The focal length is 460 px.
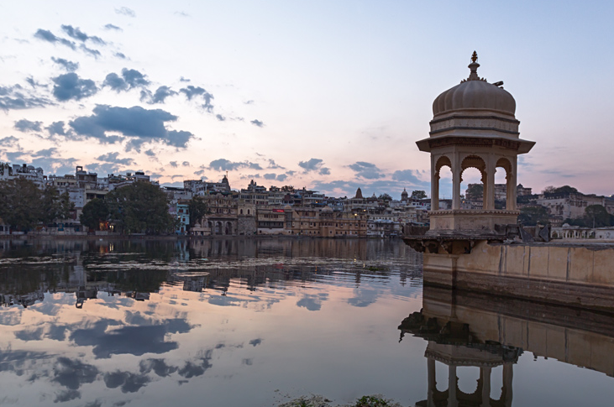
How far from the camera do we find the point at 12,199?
76.5 meters

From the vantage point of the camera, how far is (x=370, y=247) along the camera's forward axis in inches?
2888

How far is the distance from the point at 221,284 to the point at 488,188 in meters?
13.6

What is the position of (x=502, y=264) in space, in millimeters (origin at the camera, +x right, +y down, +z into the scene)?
(8075, 2588, 19347)

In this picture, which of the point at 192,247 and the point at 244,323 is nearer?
the point at 244,323

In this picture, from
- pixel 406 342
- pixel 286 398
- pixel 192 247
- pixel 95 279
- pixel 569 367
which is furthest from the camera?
pixel 192 247

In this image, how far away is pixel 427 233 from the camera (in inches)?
842

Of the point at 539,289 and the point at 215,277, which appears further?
the point at 215,277

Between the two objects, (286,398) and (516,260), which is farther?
(516,260)

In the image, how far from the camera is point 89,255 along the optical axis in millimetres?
41628

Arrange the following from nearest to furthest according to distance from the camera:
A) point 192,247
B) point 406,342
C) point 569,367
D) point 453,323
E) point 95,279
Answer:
point 569,367 < point 406,342 < point 453,323 < point 95,279 < point 192,247

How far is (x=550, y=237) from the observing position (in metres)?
22.1

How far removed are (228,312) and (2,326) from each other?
260 inches

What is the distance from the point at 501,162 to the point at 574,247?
7245 mm

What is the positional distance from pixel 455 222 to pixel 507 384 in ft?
39.9

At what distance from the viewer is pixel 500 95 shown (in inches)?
863

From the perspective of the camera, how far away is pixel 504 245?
1944 cm

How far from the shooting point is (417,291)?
22.1 meters

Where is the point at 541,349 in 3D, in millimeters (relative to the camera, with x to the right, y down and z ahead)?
(5963, 3758, 11853)

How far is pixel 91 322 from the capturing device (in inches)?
518

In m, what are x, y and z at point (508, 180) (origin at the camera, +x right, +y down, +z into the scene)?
(9.79, -1.09, 23.02)

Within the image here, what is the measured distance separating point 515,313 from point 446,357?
255 inches

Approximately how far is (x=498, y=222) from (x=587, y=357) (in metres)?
10.5
